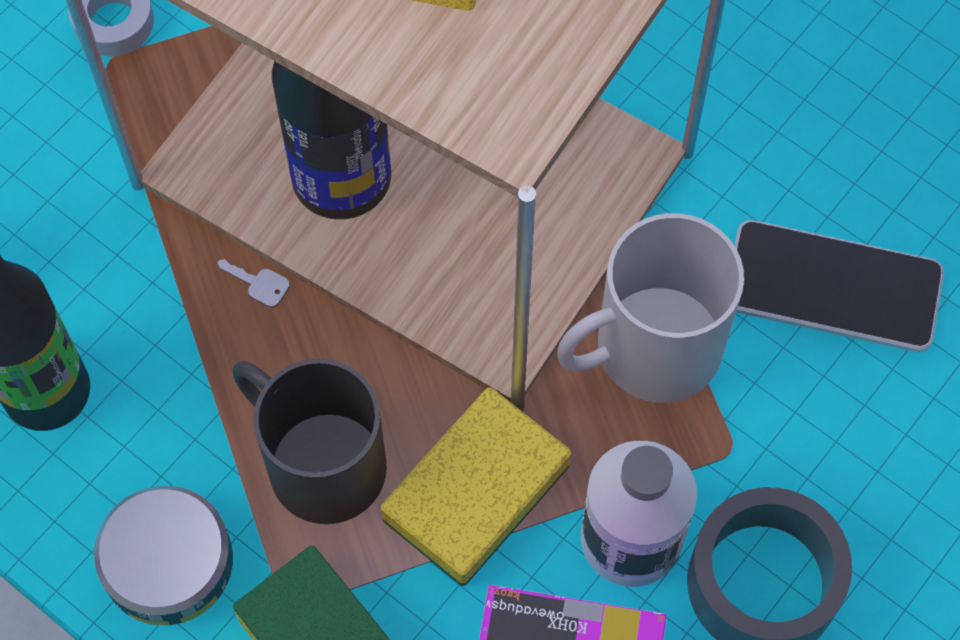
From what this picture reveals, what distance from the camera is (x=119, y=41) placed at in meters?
1.403

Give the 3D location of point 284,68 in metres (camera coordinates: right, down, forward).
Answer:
(-0.122, -0.157, 1.225)

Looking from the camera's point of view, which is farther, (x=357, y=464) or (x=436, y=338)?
(x=436, y=338)

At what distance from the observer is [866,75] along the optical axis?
4.640 feet

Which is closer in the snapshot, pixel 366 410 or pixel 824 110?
pixel 366 410

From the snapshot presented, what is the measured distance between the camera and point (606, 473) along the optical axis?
1.180 meters

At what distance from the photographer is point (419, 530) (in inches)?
49.12

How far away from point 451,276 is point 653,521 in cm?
25.7

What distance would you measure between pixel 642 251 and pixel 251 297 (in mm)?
271

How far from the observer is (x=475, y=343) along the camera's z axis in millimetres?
1318

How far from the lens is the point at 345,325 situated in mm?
1335

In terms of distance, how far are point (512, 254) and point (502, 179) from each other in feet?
1.052

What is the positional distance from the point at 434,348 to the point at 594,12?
326mm

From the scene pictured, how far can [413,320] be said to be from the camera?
132.5 centimetres

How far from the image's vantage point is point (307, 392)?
1.263m

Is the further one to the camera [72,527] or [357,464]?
[72,527]

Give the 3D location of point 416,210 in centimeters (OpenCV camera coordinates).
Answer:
(-4.4, -7.6, 135.8)
